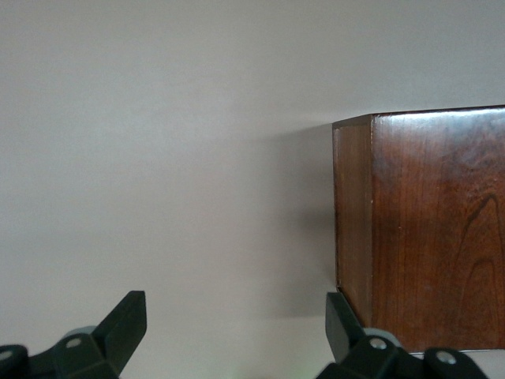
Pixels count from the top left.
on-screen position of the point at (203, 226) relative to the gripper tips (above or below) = above
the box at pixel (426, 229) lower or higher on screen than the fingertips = higher
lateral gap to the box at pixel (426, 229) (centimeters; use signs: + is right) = 24
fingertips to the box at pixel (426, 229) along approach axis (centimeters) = 25
